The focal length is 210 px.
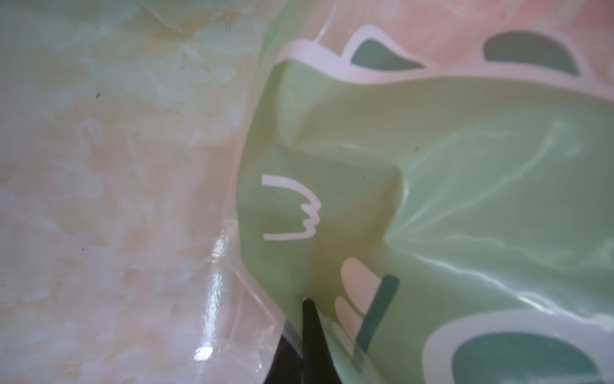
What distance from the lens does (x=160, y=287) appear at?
0.117 m

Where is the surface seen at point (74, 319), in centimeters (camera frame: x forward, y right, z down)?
(11.0, -11.9, 6.3)

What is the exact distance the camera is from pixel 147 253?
0.383 feet

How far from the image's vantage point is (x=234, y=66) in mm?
128

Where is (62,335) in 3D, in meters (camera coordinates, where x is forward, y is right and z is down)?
(0.109, -0.124, 0.070)

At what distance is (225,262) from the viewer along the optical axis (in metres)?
0.122

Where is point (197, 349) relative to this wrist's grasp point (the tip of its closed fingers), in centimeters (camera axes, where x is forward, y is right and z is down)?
(2.3, -5.9, 3.3)

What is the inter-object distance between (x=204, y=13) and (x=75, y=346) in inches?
7.22

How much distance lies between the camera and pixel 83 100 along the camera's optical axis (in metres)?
0.116

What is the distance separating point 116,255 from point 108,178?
3.9 cm

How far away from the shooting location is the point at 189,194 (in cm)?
12.1

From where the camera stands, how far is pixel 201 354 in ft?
0.388

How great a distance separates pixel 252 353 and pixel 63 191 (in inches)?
5.14

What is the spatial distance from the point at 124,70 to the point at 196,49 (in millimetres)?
40

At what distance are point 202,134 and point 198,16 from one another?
6.6cm

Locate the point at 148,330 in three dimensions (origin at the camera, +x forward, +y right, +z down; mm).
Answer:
(115, -84, 71)

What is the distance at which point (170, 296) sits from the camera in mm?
117

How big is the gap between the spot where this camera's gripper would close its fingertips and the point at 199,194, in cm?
8.1

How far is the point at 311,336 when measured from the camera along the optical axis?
7.2cm

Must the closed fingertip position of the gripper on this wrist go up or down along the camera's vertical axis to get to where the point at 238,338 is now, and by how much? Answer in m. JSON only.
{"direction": "down", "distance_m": 0.029}

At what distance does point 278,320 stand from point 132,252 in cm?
8.8
